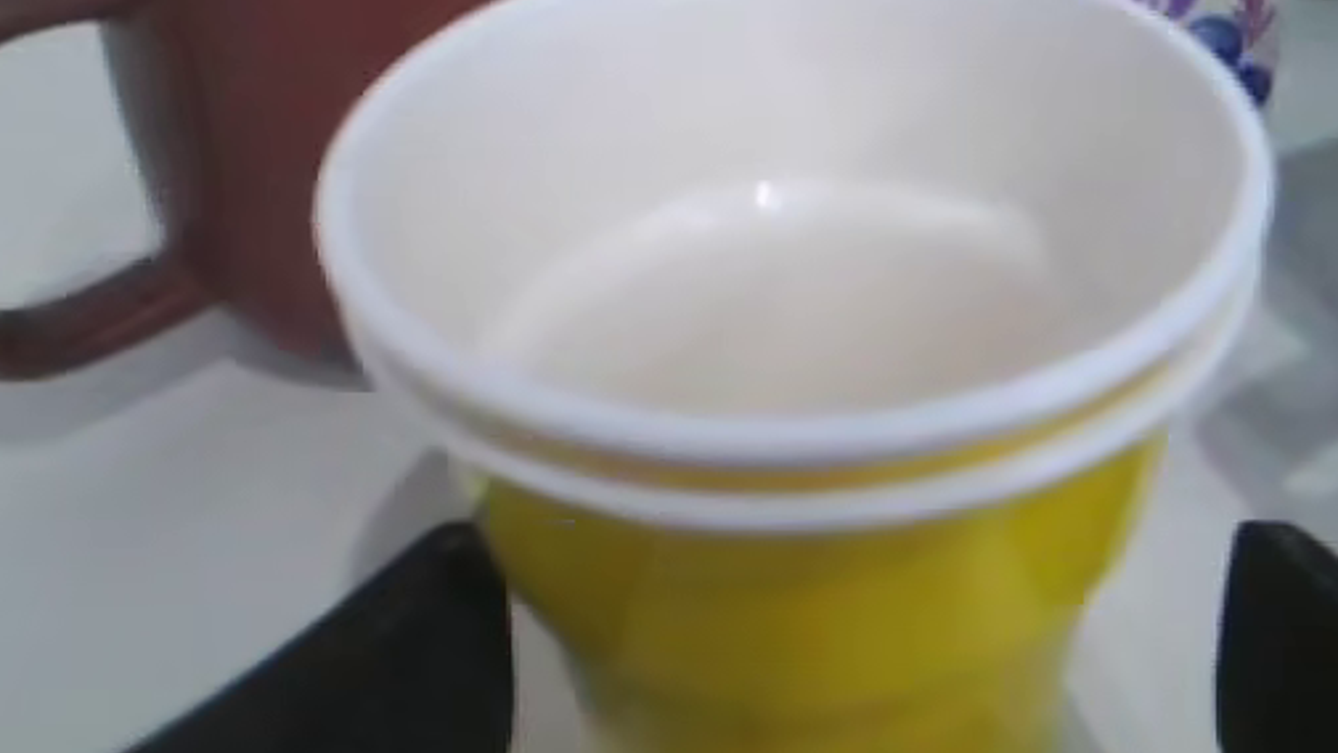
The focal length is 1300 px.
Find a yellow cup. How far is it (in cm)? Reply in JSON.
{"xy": [814, 605], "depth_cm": 8.9}
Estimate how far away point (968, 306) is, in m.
0.123
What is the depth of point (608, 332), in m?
0.119
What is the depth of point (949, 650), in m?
0.097
